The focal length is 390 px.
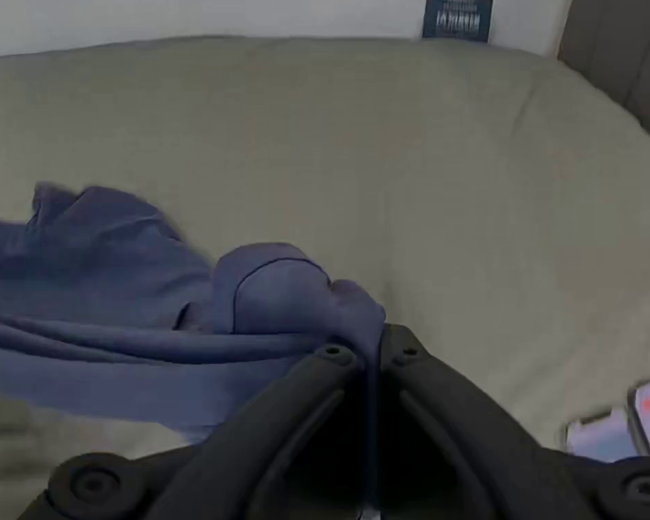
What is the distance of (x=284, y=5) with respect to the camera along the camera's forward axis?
784 mm

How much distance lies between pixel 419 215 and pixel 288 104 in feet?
0.993

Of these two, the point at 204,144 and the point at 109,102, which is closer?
the point at 204,144

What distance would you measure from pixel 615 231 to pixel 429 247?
0.783 feet

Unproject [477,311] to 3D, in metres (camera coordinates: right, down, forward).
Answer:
(0.141, 0.053, 0.350)

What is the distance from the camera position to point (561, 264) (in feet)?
1.217

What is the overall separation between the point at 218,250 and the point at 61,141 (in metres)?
0.369

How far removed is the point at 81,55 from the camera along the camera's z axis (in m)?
0.756

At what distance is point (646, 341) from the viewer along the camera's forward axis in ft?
0.997

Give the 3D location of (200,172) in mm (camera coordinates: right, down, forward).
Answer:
(-160, -105, 477)

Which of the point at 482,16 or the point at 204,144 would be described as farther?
the point at 482,16

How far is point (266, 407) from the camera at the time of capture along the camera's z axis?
8.1 centimetres

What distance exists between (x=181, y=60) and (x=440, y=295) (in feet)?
2.283

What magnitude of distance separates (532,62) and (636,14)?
0.896 ft

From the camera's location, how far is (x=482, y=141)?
0.511 meters

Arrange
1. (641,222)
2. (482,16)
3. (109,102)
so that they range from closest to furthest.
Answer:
(641,222) → (109,102) → (482,16)

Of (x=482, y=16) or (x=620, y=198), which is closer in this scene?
(x=620, y=198)

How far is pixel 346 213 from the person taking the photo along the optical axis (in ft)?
1.418

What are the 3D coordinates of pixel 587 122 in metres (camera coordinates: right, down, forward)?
(0.441, -0.211, 0.524)

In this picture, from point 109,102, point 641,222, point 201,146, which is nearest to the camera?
point 641,222

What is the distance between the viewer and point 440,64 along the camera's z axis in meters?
0.692

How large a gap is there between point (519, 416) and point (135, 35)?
3.610 feet

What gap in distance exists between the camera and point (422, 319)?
351 mm
